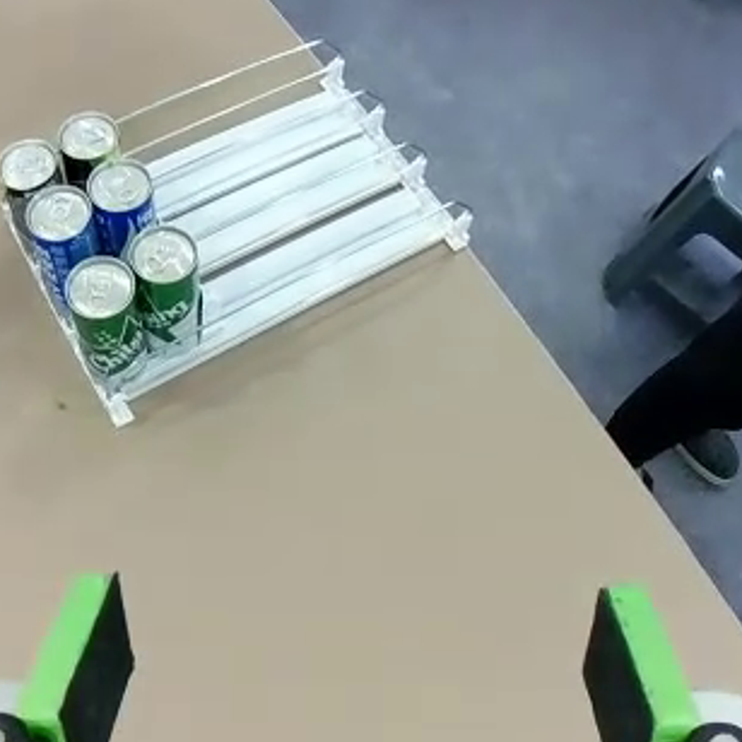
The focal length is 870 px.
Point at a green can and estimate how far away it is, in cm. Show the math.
Pixel: (165, 258)
Edge pixels: (137, 292), (198, 277)
Apparent span = √((198 - 137)² + (292 - 277)²) = 63 px
Physical span ≈ 4.9 cm
Depth = focal length × physical span / apparent span = 870 × 4.9 / 63 = 67.7 cm
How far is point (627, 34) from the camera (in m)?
2.283
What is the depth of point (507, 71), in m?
2.145
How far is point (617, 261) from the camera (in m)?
1.845
